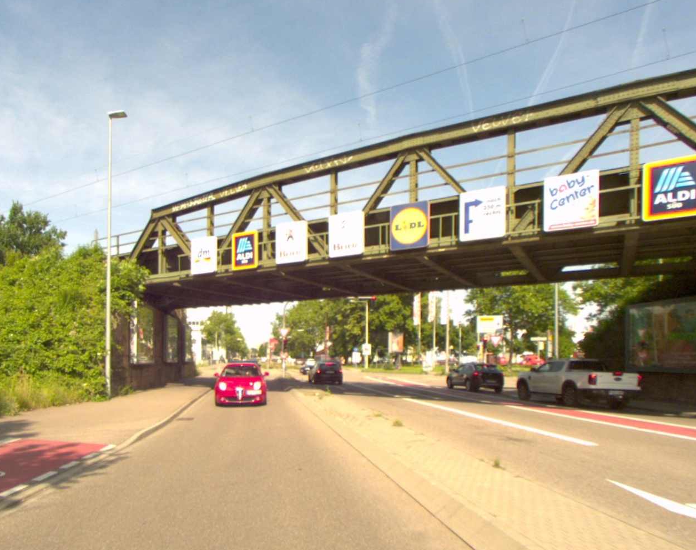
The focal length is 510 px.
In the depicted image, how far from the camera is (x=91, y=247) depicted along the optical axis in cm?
2307

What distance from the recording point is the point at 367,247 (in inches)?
769

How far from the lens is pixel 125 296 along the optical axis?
19.7m

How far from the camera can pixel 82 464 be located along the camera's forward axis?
7076 millimetres

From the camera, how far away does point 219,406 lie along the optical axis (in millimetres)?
15723

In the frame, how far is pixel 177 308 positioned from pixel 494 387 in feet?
67.5

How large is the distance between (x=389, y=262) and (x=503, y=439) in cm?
775

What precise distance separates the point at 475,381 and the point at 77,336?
19.9 m

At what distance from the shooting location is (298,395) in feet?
67.1

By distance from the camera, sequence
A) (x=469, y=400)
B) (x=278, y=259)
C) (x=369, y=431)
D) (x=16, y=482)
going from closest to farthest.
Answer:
(x=16, y=482)
(x=369, y=431)
(x=278, y=259)
(x=469, y=400)

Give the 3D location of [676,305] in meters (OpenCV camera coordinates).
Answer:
(12.08, 1.41, 22.24)

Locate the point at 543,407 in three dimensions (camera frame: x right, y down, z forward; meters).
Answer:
(7.58, 5.41, 21.69)

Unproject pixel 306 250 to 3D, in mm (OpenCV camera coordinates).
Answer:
(-1692, -869, 19000)

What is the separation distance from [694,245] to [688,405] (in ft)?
21.8

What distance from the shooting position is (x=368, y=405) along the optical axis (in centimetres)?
1865

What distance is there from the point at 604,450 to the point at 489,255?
10256 millimetres

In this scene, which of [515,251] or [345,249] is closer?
[515,251]

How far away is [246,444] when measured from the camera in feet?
31.1

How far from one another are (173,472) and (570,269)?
20053 mm

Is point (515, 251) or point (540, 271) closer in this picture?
point (515, 251)

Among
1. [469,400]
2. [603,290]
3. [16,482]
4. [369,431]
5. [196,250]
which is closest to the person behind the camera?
[16,482]

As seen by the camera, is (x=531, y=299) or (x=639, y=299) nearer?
(x=639, y=299)

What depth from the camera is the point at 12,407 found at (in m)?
10.8
